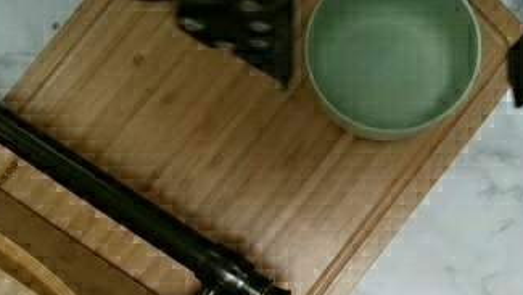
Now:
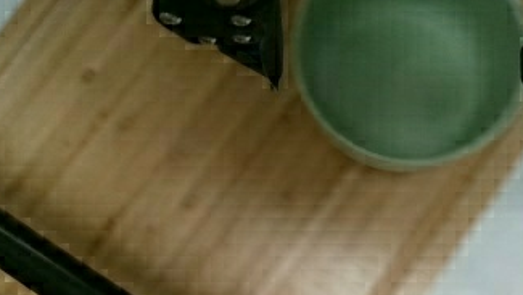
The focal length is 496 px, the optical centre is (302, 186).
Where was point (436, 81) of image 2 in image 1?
[411, 72]
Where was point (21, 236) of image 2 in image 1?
[100, 175]
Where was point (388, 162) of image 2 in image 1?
[370, 131]
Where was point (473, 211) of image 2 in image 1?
[436, 173]
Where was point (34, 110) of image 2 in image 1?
[94, 85]
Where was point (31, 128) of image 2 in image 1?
[92, 99]
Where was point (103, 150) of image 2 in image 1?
[149, 118]
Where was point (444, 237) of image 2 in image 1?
[413, 192]
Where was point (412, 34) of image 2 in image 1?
[394, 34]
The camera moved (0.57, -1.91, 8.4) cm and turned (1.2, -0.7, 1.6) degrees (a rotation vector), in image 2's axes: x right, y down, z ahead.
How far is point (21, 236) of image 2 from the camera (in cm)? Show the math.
Match in image 1: (100, 175)
Lens distortion: small
Without the rotation = (100, 175) rotated by (-1.2, 0.7, -1.6) degrees = (107, 191)
Parallax in x = 107 − 21 = 86 px
Pixels from centre = 107 − 302 = -195 px
Depth = (focal length × move right − pixels from centre × move ahead) ÷ parallax = (496 × 0.57 − (-195) × 8.4) ÷ 86 = (282.72 − (-1638)) ÷ 86 = 1920.72 ÷ 86 = 22.3 cm
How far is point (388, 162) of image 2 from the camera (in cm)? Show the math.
Match in image 1: (370, 131)
Lens distortion: small
Without the rotation = (370, 131) rotated by (-1.2, 0.7, -1.6) degrees = (375, 139)
Parallax in y = 139 − 162 = -23 px
Pixels from centre = 139 − 186 = -47 px
Depth = (focal length × move down − pixels from centre × move ahead) ÷ parallax = (496 × (-1.91) − (-47) × 8.4) ÷ (-23) = (-947.36 − (-394.8)) ÷ (-23) = -552.56 ÷ (-23) = 24.0 cm
